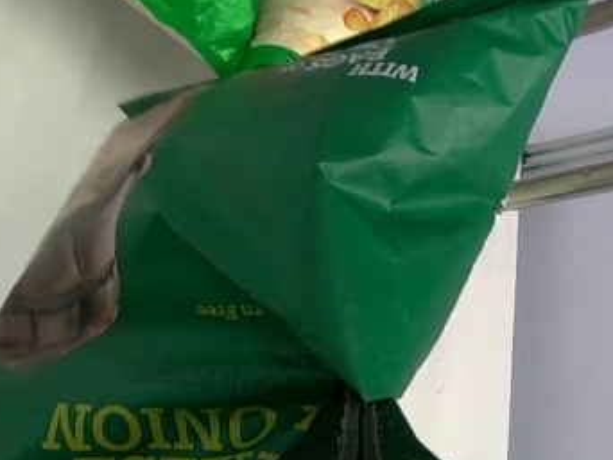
Please determine how far apart the spot at (242, 308) and the spot at (58, 349) are. Measure in cm. Leave out the unit.
4.9
depth from camera for the spot at (355, 335)
Measure in cm. Leave out the unit.
12.8
Please report the distance between the lens and the spot at (58, 349). Measure in cm. Leave out the unit.
16.4
Compute the depth of the spot at (129, 208) in camera coordinates. Measure in cm. Leave out the unit.
16.8
Based on this photo, what's the distance between the spot at (244, 174) and the spot at (129, 208), in cm? Leave out the unit.
3.6
For the spot at (242, 308) and the spot at (556, 323), which is farther from the camera?
spot at (556, 323)
Please tell me the depth of the spot at (244, 174) as seen from the camera. Measure in cm. Leave out the unit.
14.6
I'd like the distance from the camera to the spot at (542, 344). Measure in cm. Leave out the unit.
91.7
